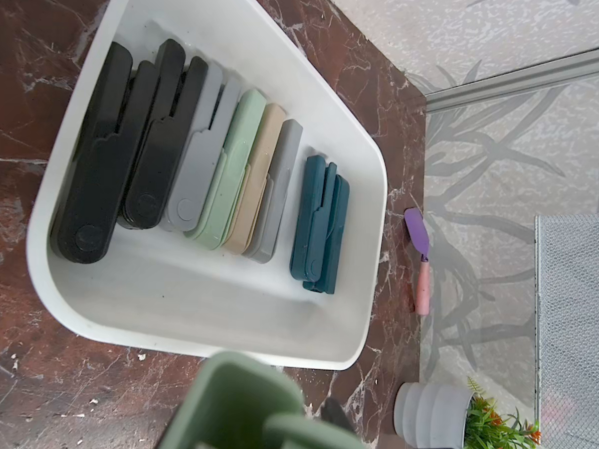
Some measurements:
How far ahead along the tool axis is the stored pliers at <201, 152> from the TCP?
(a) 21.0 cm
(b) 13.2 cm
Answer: (a) 21.0 cm
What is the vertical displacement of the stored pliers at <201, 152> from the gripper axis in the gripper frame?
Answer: up 1.5 cm
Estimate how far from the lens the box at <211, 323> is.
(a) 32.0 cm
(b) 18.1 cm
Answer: (a) 32.0 cm
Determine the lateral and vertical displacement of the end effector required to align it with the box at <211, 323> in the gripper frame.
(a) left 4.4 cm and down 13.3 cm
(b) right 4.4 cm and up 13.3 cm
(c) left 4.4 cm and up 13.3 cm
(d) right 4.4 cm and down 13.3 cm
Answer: (a) left 4.4 cm and down 13.3 cm
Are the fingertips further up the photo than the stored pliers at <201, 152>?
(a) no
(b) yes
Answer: (a) no
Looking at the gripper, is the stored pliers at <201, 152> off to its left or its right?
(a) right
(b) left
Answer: (b) left
